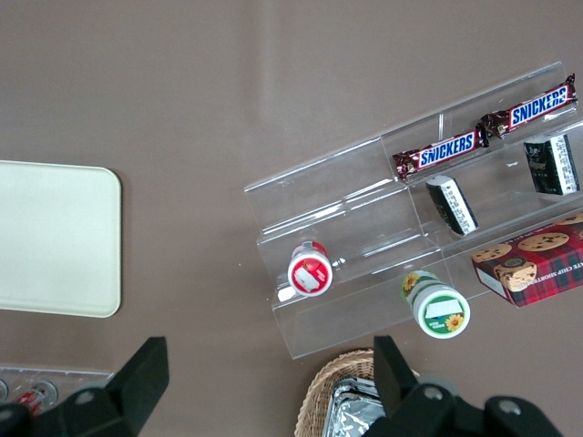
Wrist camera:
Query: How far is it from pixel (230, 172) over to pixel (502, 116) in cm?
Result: Approx. 39.4 cm
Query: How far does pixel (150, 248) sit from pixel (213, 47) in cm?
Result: Approx. 33.7 cm
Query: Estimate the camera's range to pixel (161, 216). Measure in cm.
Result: Approx. 59.5 cm
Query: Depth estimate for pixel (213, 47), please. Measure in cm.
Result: Approx. 55.3 cm
